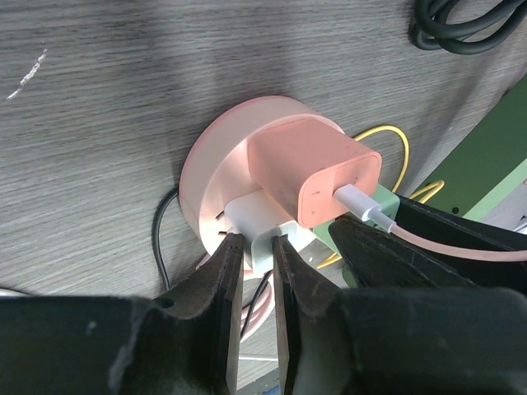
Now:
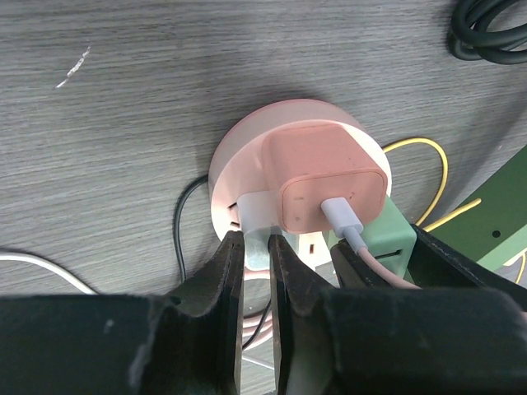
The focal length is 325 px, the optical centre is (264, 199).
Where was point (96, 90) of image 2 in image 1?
[57, 98]
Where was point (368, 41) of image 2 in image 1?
[340, 34]
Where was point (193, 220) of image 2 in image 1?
[172, 228]
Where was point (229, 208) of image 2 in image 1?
[217, 216]
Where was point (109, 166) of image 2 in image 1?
[78, 182]
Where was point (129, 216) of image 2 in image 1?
[103, 232]
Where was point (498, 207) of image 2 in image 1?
[455, 185]
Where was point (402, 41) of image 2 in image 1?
[370, 33]
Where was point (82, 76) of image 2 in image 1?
[39, 83]
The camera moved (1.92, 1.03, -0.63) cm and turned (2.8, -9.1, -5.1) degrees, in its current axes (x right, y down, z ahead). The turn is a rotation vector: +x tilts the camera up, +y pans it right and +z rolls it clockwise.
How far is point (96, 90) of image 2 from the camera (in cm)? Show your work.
In image 1: (57, 98)
Lens distortion: small
Without the rotation = (57, 98) rotated by (-2.8, 9.1, 5.1) degrees = (134, 108)
Shift in x = 134 − 96 = 38 px
Pixels from centre = 134 − 264 = -130 px
Depth = (focal length × move right − pixels from centre × move ahead) / shift = (325 × 1.92 − (-130) × (-0.63)) / 38 = (624 − 81.9) / 38 = 542.1 / 38 = 14.3 cm
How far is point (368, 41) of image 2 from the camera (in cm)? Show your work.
In image 1: (340, 34)
Lens distortion: small
Without the rotation = (340, 34) rotated by (-2.8, 9.1, 5.1) degrees = (409, 55)
Shift in x = 409 − 368 = 41 px
Pixels from centre = 409 − 264 = 145 px
Depth = (focal length × move right − pixels from centre × move ahead) / shift = (325 × 1.92 − 145 × (-0.63)) / 41 = (624 − (-91.35)) / 41 = 715.35 / 41 = 17.4 cm
